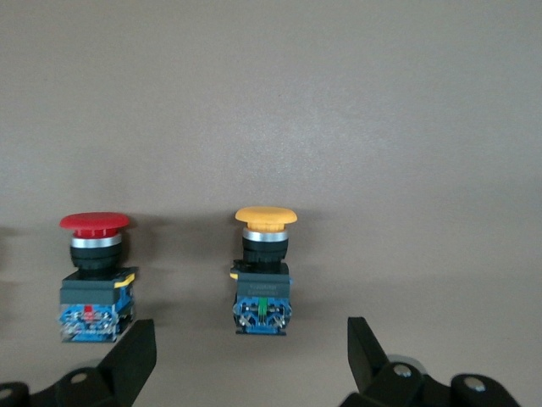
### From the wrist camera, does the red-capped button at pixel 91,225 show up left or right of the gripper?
Left, that's it.

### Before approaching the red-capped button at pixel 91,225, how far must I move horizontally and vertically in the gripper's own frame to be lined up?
Move the gripper 9.8 centimetres to the left and 4.4 centimetres up.

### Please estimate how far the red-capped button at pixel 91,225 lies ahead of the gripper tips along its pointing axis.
3.7 centimetres more.

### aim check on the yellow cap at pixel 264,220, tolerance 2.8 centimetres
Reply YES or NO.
NO

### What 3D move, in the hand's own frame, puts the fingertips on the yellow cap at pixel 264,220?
The fingertips will meet the yellow cap at pixel 264,220 after a gripper-frame move of 0.6 centimetres to the right, 4.5 centimetres up and 4.5 centimetres forward.

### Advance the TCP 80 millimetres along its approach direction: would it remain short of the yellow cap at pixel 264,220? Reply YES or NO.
NO

